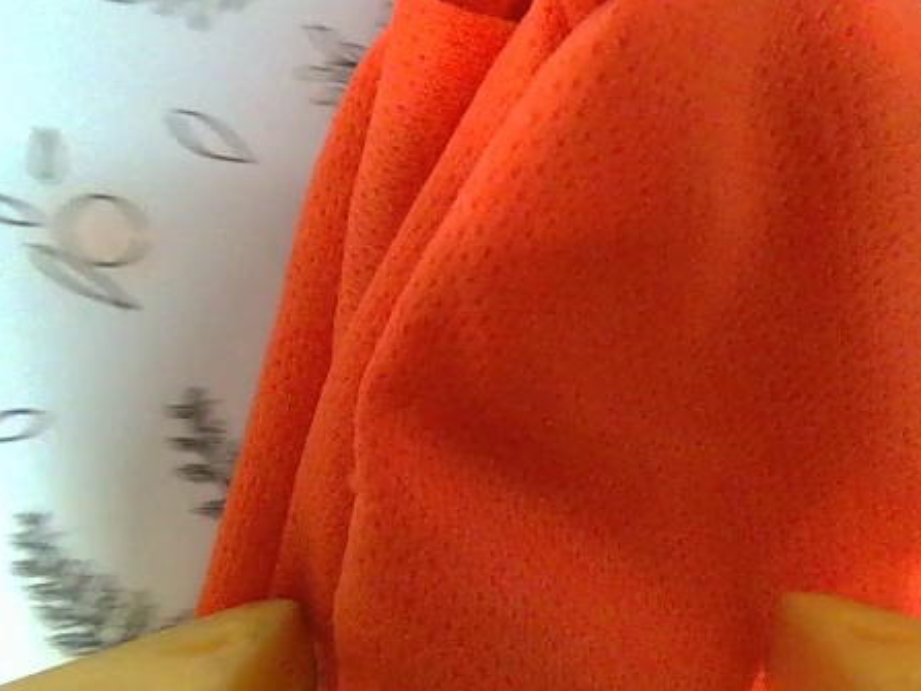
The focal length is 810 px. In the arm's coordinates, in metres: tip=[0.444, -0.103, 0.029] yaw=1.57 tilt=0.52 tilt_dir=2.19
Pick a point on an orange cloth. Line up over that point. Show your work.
Orange cloth: pixel (732, 275)
Spot straight below the gripper: (539, 634)
Gap right in the picture ≈ 0.021 m
Gap up in the picture ≈ 0.041 m
Picture right, in the arm's axes = (cos(yaw), sin(yaw)) = (cos(1.57), sin(1.57)) = (0.001, 1.000)
Picture up, in the arm's axes = (-sin(yaw), cos(yaw)) = (-1.000, 0.001)
Move = gap right · picture right + gap up · picture up = 0.021 · (0.001, 1.000) + 0.041 · (-1.000, 0.001) = (-0.041, 0.021) m
New position = tip + move = (0.444, -0.103) + (-0.041, 0.021) = (0.403, -0.082) m
Distance to move = √((-0.041)² + 0.021²) = 0.046 m
Lined up before the move (within 0.02 m)? 0.046 ≥ 0.02, so no
